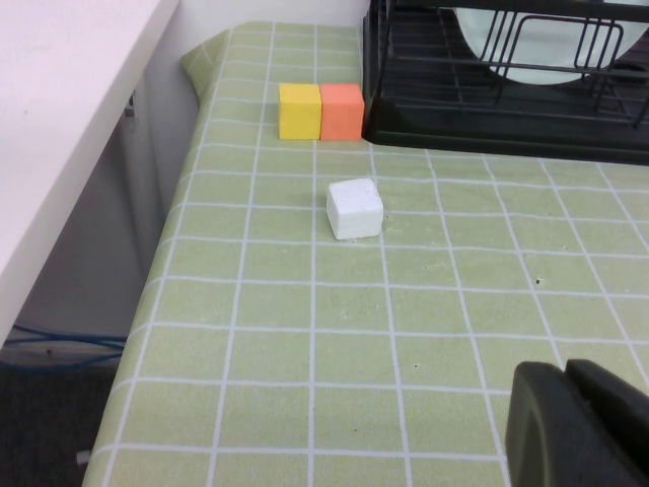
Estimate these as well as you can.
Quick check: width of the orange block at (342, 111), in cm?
Maybe 3.7 cm.
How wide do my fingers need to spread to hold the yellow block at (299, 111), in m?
0.037 m
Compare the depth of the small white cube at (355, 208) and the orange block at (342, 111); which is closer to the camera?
The small white cube is the nearer one.
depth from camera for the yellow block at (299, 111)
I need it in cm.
Estimated at 53.2 cm.
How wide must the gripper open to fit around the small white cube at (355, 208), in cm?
Approximately 4.2 cm.
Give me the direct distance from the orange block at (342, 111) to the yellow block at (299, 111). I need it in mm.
About 37 mm.
